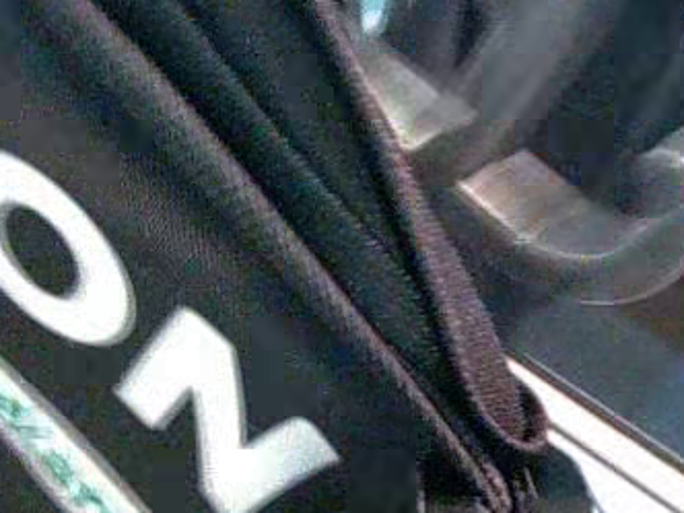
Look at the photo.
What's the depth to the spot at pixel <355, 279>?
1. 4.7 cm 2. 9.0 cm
2
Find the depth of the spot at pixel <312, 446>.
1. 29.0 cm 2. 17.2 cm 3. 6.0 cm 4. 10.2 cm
4
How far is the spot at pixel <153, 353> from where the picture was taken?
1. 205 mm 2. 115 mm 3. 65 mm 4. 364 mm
2
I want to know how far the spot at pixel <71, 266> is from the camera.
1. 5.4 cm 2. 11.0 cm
2
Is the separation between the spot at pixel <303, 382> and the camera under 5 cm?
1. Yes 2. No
2
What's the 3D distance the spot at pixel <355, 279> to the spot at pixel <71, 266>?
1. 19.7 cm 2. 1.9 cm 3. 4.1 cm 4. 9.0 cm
3
